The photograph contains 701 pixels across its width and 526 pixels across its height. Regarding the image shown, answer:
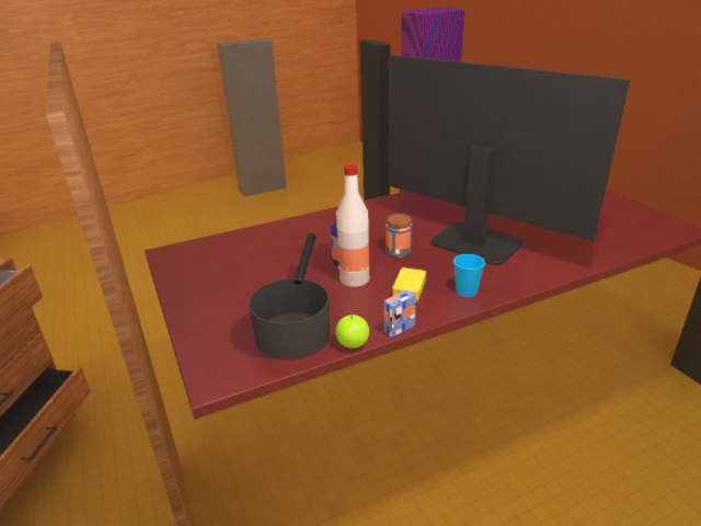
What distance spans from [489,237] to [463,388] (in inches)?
36.48

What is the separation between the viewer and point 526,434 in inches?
79.62

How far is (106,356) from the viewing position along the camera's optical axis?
8.192ft

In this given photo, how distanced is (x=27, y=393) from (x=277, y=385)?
145.3cm

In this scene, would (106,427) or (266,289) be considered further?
(106,427)

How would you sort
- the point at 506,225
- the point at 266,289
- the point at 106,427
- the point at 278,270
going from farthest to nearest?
the point at 106,427, the point at 506,225, the point at 278,270, the point at 266,289

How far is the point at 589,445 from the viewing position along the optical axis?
6.460 feet

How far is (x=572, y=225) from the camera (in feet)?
4.33

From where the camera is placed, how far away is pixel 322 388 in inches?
89.35

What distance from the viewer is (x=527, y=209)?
4.524 ft

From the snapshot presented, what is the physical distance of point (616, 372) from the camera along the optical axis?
2295 mm

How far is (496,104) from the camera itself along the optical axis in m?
1.31

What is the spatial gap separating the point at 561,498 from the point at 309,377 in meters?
1.17

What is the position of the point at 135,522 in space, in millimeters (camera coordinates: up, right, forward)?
(-845, -702, 1766)

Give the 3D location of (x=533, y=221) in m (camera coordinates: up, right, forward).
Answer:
(0.105, 0.468, 1.381)

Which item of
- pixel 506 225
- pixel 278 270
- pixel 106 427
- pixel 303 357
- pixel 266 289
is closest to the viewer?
pixel 303 357

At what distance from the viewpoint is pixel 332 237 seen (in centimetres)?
141.4

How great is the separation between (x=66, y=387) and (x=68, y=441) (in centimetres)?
28.7

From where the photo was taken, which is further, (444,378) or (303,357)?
(444,378)

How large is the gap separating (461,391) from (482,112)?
1.27 meters

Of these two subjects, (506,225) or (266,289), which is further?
(506,225)

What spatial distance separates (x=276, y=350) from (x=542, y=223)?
0.74 meters

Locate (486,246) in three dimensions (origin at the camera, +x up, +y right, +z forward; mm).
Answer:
(47, 375, 1489)
